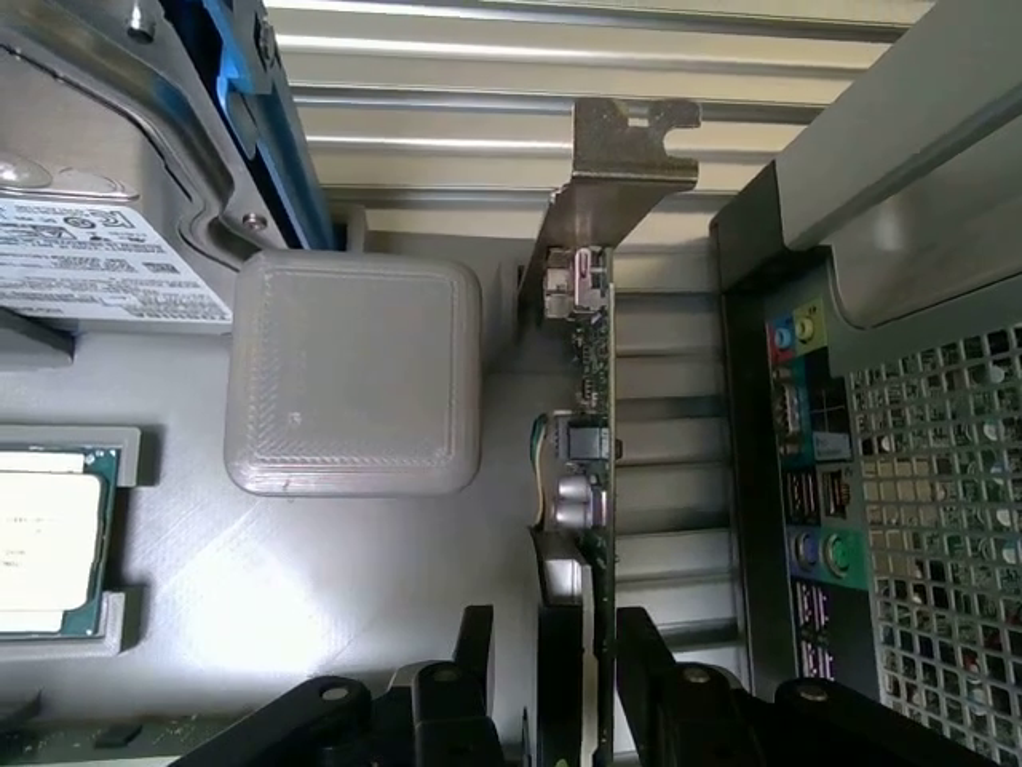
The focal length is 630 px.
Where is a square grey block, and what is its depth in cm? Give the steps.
Pixel: (352, 376)
Opposite edges: (230, 371), (481, 378)
Size in pixels = √((481 − 230)² + (378 − 371)²) = 251 px
Real size ≈ 2.8 cm
Depth = focal length × real size / size in pixels = 630 × 2.8 / 251 = 7.0 cm
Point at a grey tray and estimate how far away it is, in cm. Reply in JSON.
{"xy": [320, 623], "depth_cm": 19.5}
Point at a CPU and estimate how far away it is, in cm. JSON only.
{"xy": [48, 536], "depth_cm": 17.5}
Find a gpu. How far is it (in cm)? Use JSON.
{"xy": [602, 400], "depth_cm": 13.4}
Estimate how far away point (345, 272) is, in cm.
7.3
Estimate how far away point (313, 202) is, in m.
0.141
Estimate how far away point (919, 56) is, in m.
0.134
